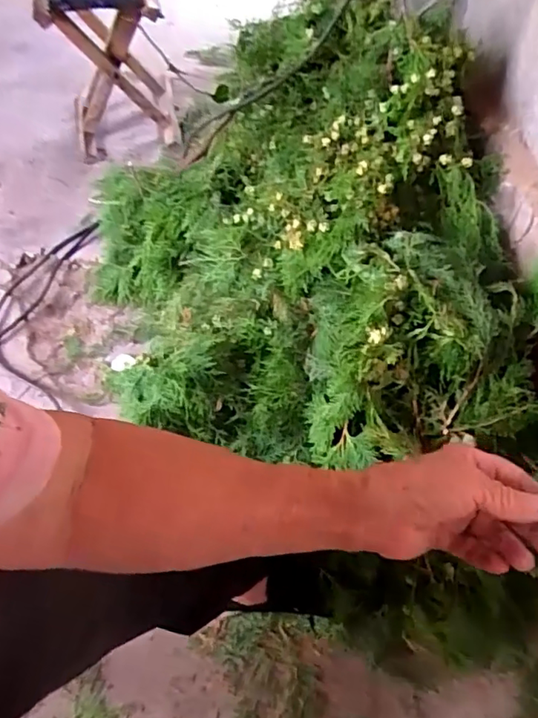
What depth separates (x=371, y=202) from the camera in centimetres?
85.0

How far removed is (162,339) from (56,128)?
2.689 ft

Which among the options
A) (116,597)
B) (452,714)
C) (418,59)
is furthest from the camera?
(418,59)

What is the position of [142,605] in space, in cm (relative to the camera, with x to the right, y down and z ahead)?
(-10.8, 21.1, 48.4)

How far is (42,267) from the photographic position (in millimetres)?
1168

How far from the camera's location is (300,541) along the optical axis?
1.147 ft

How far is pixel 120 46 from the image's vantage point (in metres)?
1.355

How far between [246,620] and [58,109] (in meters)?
1.338

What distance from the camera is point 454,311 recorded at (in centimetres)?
89.8

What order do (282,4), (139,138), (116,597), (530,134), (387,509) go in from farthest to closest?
1. (139,138)
2. (282,4)
3. (530,134)
4. (116,597)
5. (387,509)

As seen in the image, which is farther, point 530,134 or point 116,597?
point 530,134

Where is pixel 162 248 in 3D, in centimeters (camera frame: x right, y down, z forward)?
(-20.6, -21.4, 110.8)

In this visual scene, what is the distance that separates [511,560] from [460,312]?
1.927ft

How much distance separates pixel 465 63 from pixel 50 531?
0.914m

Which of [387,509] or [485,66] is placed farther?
[485,66]

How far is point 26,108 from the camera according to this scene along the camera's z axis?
58.91 inches

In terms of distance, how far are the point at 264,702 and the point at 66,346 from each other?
27.12 inches

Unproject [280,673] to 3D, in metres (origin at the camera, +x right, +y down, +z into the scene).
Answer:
(0.015, 0.406, 0.721)

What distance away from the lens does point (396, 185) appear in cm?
84.6

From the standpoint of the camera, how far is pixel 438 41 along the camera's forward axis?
2.945ft

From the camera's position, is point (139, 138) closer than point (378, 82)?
No

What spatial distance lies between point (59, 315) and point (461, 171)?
0.764 m

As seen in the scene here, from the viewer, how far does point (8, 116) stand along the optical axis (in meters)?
1.504
